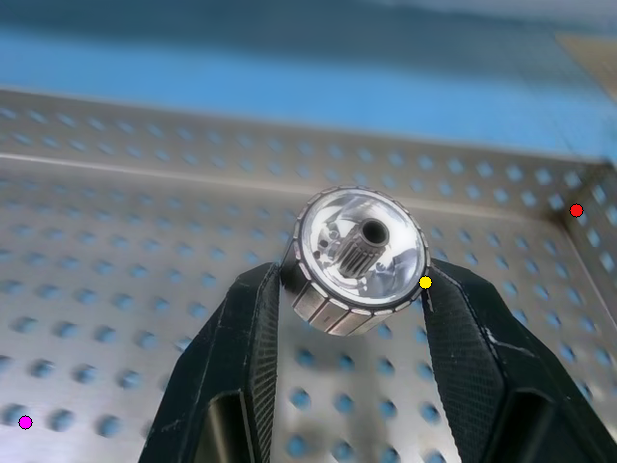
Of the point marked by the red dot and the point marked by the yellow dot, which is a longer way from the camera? point marked by the red dot
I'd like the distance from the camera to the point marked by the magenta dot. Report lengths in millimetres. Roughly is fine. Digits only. 116
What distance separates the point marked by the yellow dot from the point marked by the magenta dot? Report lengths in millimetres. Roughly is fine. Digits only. 129
